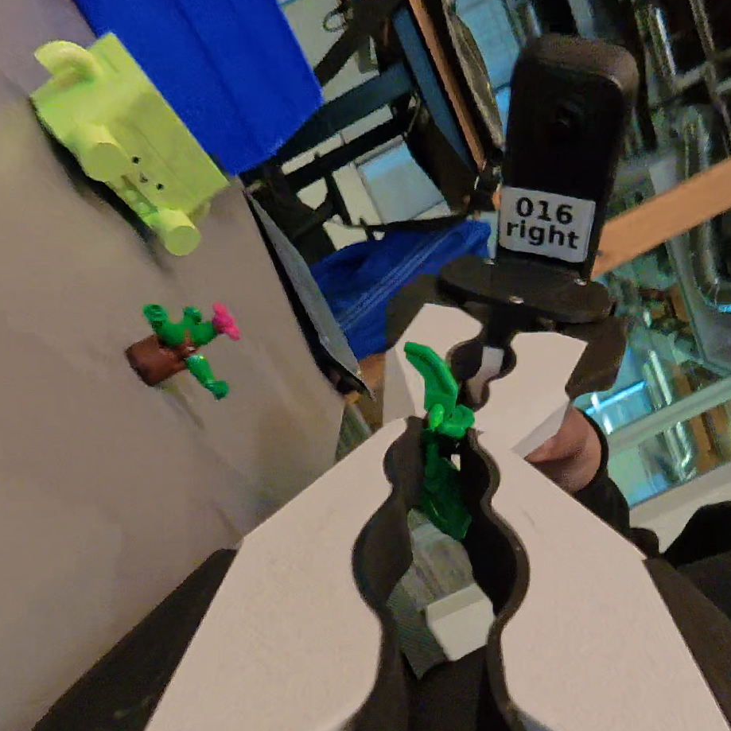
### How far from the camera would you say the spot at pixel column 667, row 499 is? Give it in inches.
116.3in.

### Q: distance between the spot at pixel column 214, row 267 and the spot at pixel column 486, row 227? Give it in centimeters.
178.8cm.

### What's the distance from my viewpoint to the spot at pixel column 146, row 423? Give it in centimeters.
22.9cm.

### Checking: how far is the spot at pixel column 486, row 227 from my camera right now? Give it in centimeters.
210.0cm.

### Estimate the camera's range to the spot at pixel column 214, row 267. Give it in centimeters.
41.5cm.

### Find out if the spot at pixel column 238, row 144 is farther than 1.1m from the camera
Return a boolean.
False

